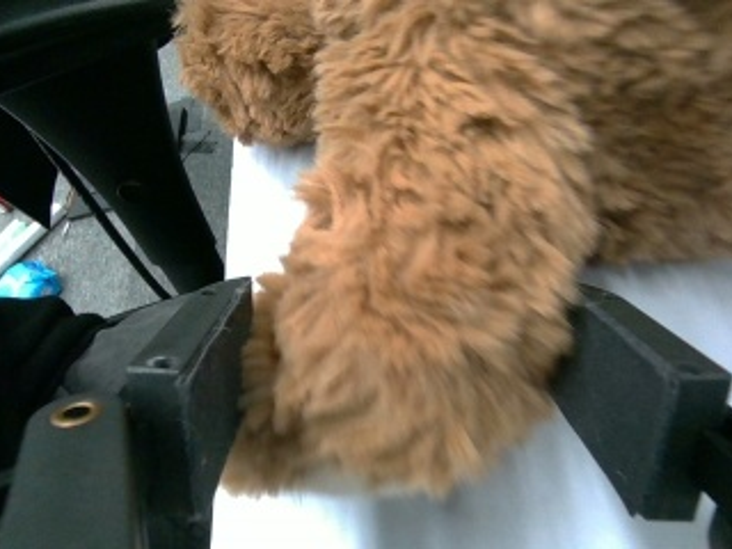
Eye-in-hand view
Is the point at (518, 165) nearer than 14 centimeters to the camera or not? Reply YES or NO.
YES.

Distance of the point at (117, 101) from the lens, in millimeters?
295 millimeters.

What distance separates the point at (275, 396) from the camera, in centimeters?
8.4 centimeters.

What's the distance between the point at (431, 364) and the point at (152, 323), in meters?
0.239 meters.

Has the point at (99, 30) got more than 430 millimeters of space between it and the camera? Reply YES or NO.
NO.

